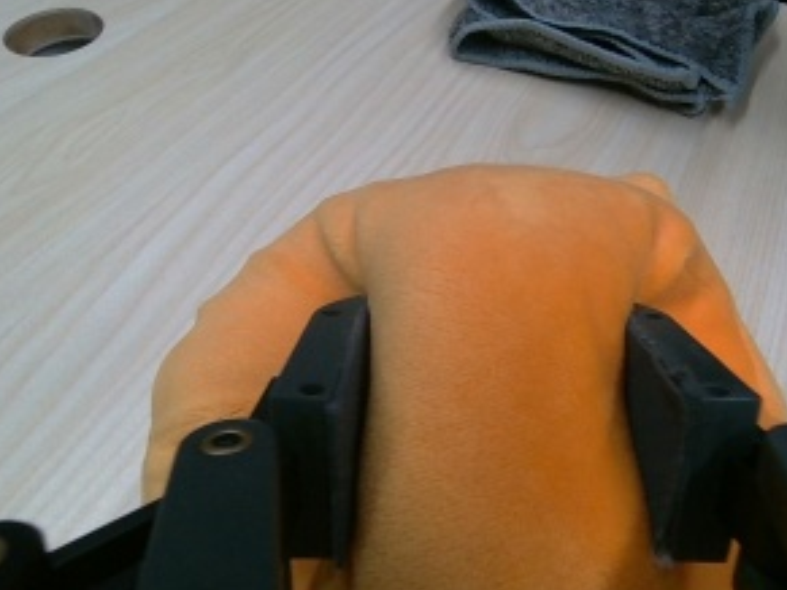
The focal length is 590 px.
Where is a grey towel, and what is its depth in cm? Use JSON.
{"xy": [617, 39], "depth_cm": 28.4}
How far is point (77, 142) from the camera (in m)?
0.262
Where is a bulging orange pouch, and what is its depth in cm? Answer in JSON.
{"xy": [498, 288], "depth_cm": 9.2}
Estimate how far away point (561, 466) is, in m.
0.085
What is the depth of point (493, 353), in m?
0.088
